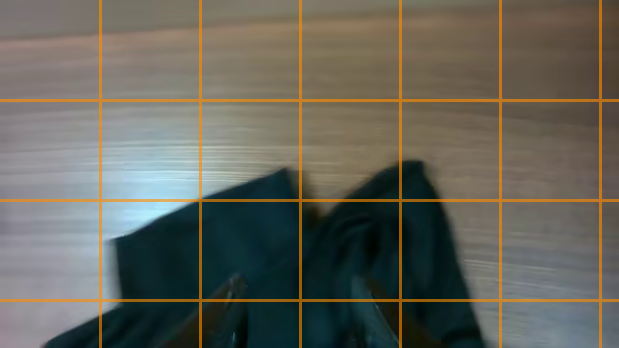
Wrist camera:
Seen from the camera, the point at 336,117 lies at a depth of 30.8 cm.
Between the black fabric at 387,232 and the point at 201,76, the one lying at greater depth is the point at 201,76.
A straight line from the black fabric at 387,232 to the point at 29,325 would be 36.3 cm long.
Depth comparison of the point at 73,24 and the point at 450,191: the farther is the point at 73,24.
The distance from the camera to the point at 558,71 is 28.5 cm.
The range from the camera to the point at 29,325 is 31.1 cm.
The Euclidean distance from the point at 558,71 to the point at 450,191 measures 15.2 cm.
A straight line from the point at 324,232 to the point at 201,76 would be 21.3 cm long.
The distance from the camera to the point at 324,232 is 28.6 cm.
